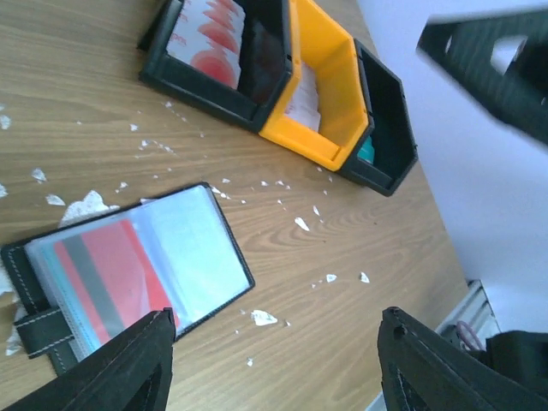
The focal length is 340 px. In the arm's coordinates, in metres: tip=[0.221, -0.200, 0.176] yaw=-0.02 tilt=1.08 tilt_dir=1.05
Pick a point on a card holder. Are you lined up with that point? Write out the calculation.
Card holder: pixel (44, 330)
Spot straight below the gripper: (96, 351)
Error right in the picture ≈ -0.033 m
Error up in the picture ≈ 0.009 m
Picture right, in the arm's axes = (cos(yaw), sin(yaw)) = (cos(-0.02), sin(-0.02)) = (1.000, -0.020)
Picture up, in the arm's axes = (-sin(yaw), cos(yaw)) = (0.020, 1.000)
Move = error right × picture right + error up × picture up = -0.033 × (1.000, -0.020) + 0.009 × (0.020, 1.000) = (-0.033, 0.010) m
New position = tip + move = (0.221, -0.200) + (-0.033, 0.010) = (0.188, -0.190) m
Distance to move = √((-0.033)² + 0.010²) = 0.034 m
Lined up (within 0.02 m)? 0.034 ≥ 0.02, so no
